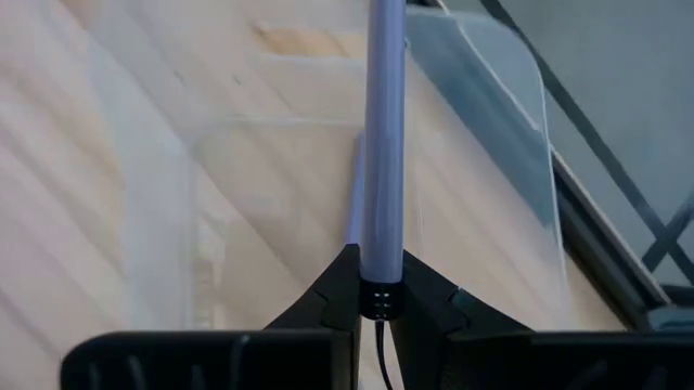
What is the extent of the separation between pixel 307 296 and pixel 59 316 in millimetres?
143

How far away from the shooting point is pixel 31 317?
5.77 inches

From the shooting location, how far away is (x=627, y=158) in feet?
3.696

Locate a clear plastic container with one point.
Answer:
[476,129]

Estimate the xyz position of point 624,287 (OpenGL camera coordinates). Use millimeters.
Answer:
(168, -55, -210)

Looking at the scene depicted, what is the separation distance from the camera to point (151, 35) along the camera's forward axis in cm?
17.4

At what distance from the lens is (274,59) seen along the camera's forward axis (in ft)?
0.623

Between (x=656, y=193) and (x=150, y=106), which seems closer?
(x=150, y=106)

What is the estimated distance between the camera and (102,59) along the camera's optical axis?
166mm

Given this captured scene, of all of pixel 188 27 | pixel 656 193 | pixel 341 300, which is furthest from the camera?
pixel 656 193

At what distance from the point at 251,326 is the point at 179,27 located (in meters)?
0.154

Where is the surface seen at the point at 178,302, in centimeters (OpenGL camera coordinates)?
(-7.7, -4.9, -16.1)

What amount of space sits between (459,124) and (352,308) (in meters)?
0.175

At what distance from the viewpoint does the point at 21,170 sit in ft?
0.499

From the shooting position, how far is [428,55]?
215 millimetres

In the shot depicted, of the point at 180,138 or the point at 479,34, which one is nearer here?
the point at 180,138

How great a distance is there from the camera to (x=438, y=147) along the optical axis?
208mm

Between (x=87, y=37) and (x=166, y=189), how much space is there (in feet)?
0.268
